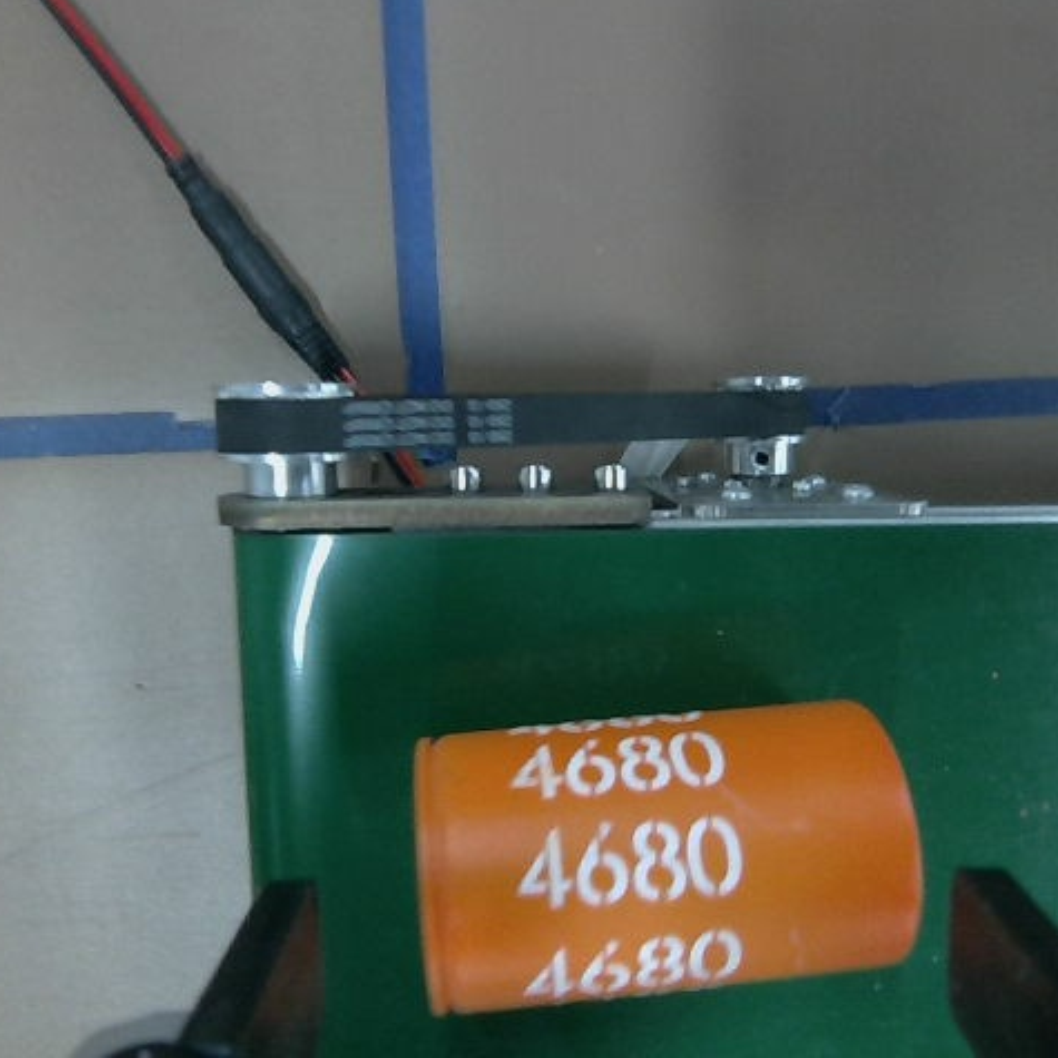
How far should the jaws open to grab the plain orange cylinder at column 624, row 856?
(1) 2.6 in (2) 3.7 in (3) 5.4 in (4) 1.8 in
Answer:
4
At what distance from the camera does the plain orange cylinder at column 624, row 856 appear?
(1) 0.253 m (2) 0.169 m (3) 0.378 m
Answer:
2
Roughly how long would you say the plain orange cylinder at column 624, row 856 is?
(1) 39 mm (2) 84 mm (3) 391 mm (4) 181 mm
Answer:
2
